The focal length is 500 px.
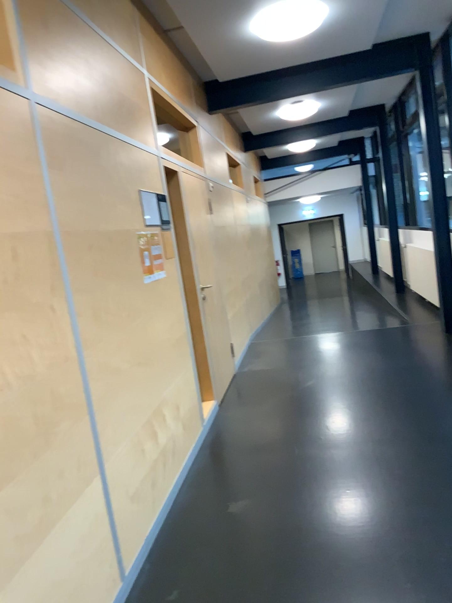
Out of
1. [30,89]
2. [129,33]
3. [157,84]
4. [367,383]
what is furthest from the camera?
[367,383]

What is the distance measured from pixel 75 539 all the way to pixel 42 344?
721 millimetres

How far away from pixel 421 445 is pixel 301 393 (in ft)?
4.47

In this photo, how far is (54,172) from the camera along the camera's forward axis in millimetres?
2020

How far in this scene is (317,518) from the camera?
7.95 feet

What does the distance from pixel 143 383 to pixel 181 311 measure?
1.10 m

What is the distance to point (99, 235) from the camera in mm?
2402

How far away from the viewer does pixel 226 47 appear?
441 centimetres

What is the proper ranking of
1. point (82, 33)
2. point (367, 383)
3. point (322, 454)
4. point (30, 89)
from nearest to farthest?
point (30, 89) < point (82, 33) < point (322, 454) < point (367, 383)

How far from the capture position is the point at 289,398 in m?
4.18

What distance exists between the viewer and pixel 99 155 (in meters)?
2.53

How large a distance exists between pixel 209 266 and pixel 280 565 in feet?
10.1

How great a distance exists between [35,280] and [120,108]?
4.97ft

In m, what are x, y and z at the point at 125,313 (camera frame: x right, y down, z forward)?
(-0.52, 0.10, 2.60)

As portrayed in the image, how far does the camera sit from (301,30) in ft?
13.7

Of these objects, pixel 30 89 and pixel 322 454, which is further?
pixel 322 454

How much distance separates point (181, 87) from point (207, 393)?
278 centimetres

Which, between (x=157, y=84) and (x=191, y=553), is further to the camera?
(x=157, y=84)

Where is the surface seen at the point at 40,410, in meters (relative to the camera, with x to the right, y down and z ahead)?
(-0.63, 0.39, 1.71)

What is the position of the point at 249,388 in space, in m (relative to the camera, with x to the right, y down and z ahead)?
(0.23, 0.86, 4.59)

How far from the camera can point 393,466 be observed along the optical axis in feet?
9.18

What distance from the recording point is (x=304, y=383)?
4477mm

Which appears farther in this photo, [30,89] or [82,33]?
[82,33]
